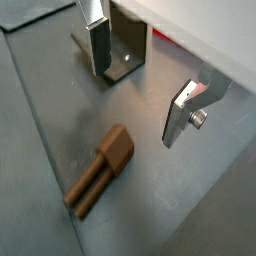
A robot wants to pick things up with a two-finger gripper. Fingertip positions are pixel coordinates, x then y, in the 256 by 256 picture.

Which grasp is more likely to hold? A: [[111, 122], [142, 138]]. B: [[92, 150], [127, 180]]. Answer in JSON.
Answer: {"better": "B", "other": "slips"}

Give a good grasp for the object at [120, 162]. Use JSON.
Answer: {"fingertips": [[94, 151], [117, 185]]}

